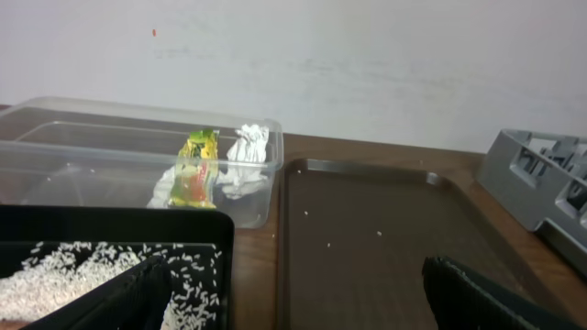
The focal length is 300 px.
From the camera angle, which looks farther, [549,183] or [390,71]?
[390,71]

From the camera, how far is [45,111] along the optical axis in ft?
1.301

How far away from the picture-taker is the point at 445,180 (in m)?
0.519

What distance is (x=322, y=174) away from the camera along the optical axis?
49.7 cm

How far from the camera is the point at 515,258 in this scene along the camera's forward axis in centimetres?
37.6

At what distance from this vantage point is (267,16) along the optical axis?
52.0 cm

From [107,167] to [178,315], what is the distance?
6.41 inches

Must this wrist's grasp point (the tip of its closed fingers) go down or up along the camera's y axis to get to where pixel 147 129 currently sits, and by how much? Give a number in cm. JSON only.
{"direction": "up", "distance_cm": 8.5}

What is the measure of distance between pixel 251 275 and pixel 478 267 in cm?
27.2

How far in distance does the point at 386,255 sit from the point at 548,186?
0.270 m

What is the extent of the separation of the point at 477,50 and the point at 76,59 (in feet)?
2.462

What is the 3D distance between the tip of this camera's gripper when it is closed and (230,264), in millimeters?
232

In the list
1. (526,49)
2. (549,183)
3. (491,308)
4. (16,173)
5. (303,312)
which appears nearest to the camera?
(491,308)

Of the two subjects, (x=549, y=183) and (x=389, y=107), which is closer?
(x=549, y=183)

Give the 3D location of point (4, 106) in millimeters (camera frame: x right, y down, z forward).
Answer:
(-552, -111, 558)

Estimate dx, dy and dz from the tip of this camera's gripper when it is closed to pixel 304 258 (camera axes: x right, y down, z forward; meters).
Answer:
(0.010, 0.071, 0.239)

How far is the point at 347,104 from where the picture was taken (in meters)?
0.608

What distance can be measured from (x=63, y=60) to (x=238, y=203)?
47.1 cm

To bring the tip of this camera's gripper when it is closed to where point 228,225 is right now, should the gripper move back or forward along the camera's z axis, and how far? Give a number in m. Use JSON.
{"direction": "forward", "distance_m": 0.224}

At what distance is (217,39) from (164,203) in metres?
0.335

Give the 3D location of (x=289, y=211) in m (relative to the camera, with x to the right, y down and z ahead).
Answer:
(-0.009, 0.062, 0.403)

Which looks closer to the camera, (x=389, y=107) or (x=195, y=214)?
(x=195, y=214)

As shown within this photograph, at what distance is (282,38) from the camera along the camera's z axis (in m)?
0.539

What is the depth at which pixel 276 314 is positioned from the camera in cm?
27.4

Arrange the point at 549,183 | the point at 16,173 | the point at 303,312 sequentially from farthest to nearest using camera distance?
the point at 549,183
the point at 16,173
the point at 303,312

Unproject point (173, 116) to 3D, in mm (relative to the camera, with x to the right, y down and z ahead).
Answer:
(-170, -68, 414)

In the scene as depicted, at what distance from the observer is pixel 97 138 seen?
42.3 cm
